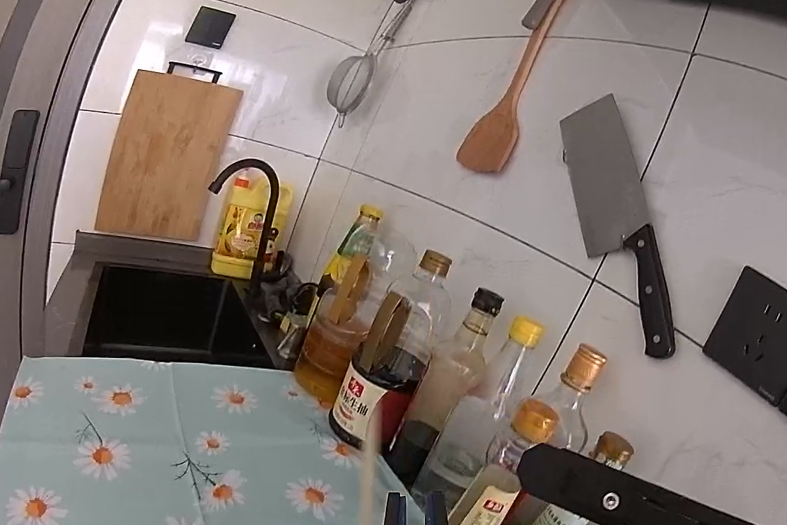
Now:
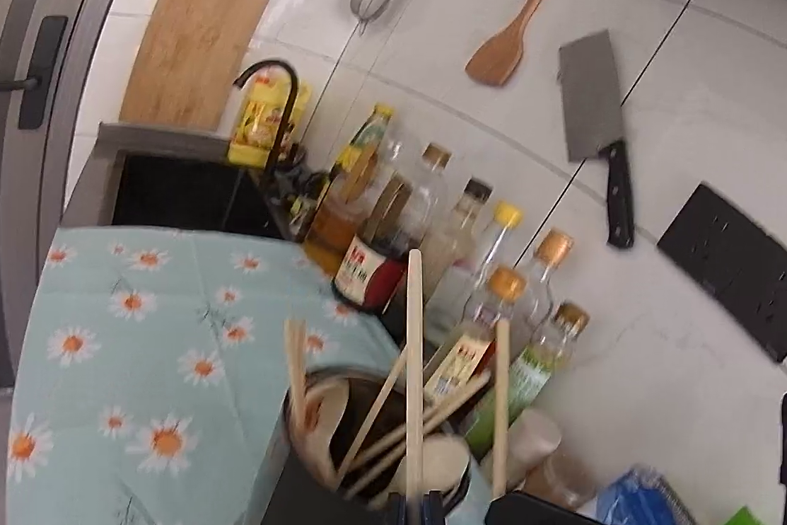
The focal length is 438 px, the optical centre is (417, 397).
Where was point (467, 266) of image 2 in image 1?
[484, 394]
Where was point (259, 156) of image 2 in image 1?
[244, 266]
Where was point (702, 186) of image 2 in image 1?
[748, 270]
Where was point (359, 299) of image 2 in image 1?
[361, 437]
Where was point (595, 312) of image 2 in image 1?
[637, 439]
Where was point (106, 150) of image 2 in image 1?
[83, 261]
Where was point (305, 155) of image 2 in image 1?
[291, 264]
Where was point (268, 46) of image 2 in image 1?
[245, 146]
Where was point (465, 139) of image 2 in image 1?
[464, 242]
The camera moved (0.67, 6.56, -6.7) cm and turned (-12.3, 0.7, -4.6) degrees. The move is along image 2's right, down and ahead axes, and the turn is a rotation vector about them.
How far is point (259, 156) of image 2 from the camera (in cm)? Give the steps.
In image 1: (244, 266)
Lens distortion: too large to triangulate
Estimated depth ≈ 88.2 cm
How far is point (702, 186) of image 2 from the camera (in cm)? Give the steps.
In image 1: (748, 270)
Lens distortion: too large to triangulate
Estimated depth ≈ 32.7 cm
